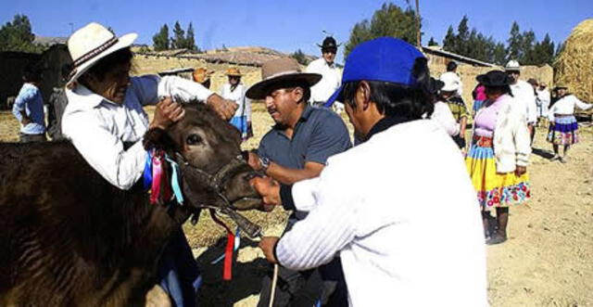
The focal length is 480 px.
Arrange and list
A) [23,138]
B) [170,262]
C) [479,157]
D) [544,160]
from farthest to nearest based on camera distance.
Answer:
[544,160] → [23,138] → [479,157] → [170,262]

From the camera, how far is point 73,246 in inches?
116

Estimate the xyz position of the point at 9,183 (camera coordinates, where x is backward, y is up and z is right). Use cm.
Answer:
(-296, -18, -178)

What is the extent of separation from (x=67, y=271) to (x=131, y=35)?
5.33 ft

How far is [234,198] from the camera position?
310 centimetres

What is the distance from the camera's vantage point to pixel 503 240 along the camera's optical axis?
23.9ft

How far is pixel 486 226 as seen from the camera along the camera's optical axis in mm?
7562

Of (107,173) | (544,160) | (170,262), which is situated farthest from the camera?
(544,160)

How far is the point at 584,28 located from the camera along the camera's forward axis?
25.2 meters

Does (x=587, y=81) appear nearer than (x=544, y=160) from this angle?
No

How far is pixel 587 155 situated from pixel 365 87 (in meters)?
15.6

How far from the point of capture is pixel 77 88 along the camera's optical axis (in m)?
3.06

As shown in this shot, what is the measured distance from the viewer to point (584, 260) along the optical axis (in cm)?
660

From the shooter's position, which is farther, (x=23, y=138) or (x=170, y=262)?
(x=23, y=138)

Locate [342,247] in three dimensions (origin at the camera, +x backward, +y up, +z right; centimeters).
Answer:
(-202, -40, 19)

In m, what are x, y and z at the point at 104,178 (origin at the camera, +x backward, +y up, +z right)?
(-3.14, -0.16, -1.27)

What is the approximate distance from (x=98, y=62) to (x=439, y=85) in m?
5.54

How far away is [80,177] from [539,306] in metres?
4.92

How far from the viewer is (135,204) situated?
321cm

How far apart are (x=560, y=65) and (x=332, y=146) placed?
27.0 metres

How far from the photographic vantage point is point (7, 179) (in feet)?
9.77

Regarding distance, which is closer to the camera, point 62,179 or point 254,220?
point 62,179

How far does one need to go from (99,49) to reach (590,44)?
27118 mm
